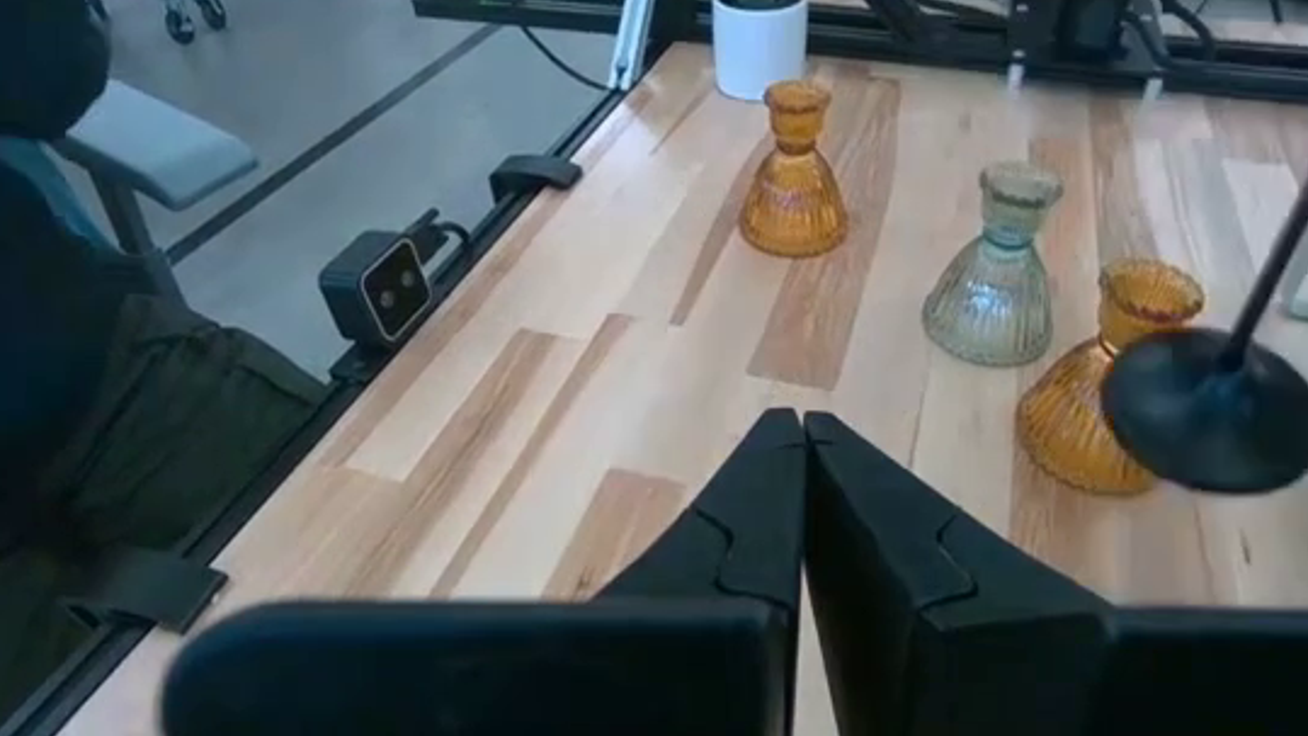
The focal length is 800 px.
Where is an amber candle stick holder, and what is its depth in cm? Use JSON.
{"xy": [792, 210], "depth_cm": 46.9}
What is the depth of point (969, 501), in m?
0.339
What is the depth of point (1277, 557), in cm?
31.5
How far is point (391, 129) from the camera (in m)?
2.219
